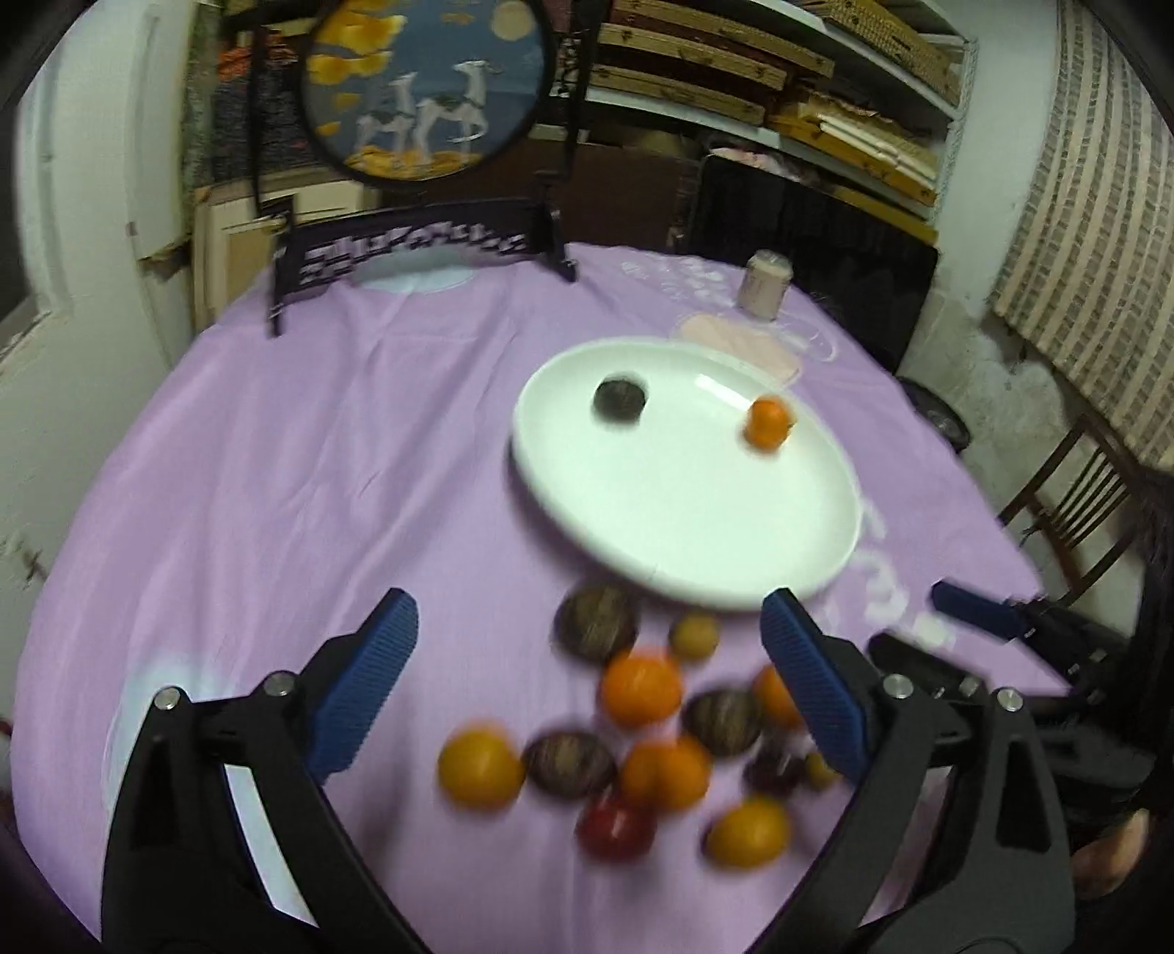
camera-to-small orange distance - 338 mm.
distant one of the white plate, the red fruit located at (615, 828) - The white plate.
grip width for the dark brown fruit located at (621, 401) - 39 mm.
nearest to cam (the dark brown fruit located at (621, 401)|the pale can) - The dark brown fruit.
